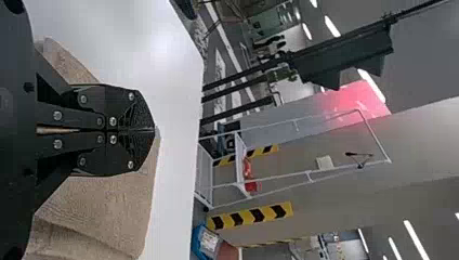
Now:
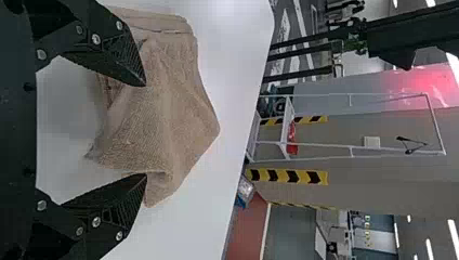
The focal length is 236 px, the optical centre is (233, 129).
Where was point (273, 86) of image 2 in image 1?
[219, 124]
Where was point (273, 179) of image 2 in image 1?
[238, 223]
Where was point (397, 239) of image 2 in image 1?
[365, 245]
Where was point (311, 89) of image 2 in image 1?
[256, 121]
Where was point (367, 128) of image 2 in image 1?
[317, 149]
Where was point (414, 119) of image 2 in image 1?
[354, 133]
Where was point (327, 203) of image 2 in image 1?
[297, 233]
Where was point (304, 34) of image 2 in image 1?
[239, 69]
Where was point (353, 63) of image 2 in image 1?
[289, 90]
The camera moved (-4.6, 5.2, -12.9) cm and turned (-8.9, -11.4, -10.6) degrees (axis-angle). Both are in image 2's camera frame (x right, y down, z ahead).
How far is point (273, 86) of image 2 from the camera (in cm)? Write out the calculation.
Match in image 1: (219, 124)
Lens distortion: small
Corrected for the turn = (219, 124) rotated by (8.9, 11.4, 10.6) degrees = (271, 89)
Parallax in y = 89 − 86 = 3 px, too small to triangulate
Depth by eye ≈ 292.8 cm
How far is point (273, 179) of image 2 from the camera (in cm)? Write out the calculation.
Match in image 1: (238, 223)
Lens distortion: small
Corrected for the turn = (238, 223) rotated by (8.9, 11.4, 10.6) degrees = (270, 188)
Parallax in y = 188 − 179 = 9 px, too small to triangulate
Depth by eye ≈ 226.6 cm
